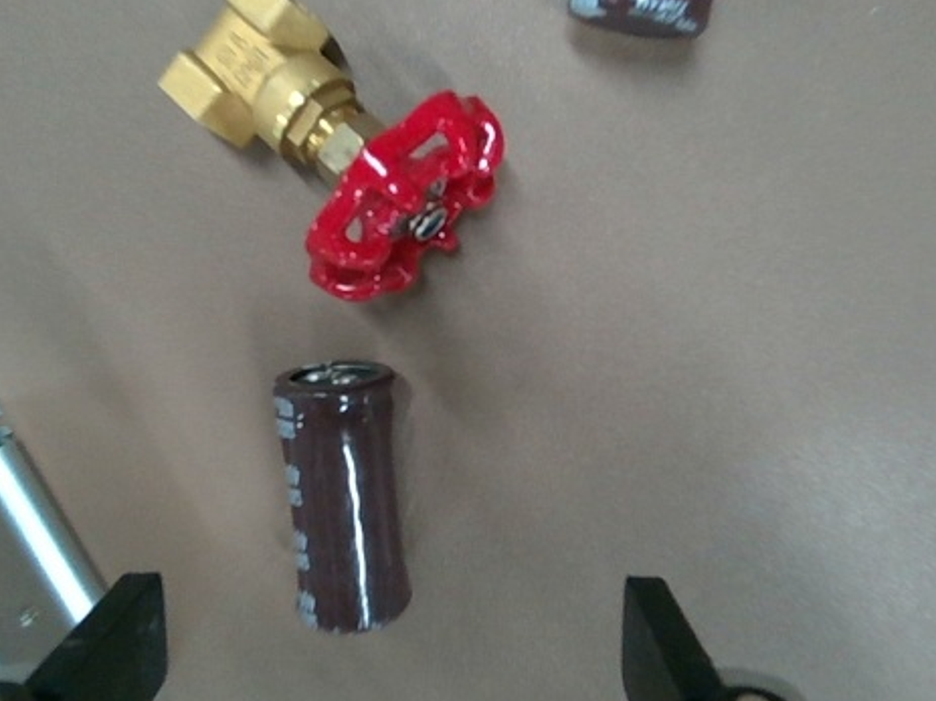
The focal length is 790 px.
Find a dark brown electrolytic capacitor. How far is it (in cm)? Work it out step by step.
Pixel: (340, 499)
Endpoints: (334, 362), (350, 633)
Size in the image = √((350 − 334)² + (633 − 362)²) = 271 px
True size ≈ 6.5 cm
Distance from the camera = focal length × true size ÷ size in the image = 790 × 6.5 ÷ 271 = 18.9 cm
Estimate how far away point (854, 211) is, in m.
0.186
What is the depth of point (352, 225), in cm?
15.8
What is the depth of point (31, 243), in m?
0.207
